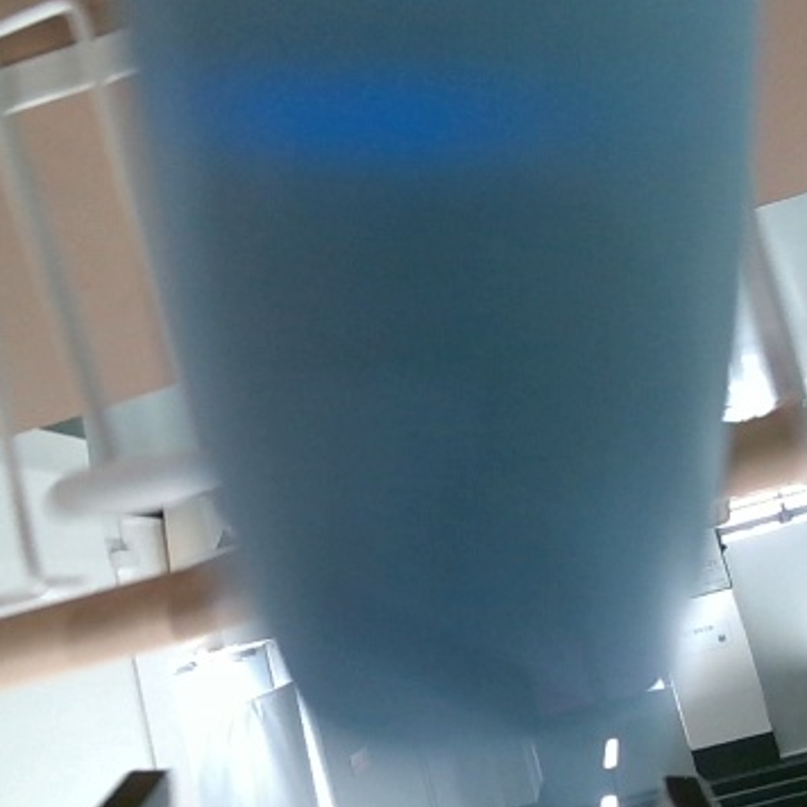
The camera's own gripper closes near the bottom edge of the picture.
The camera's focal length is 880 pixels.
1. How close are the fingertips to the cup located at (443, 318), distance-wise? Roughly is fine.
0.10 m.
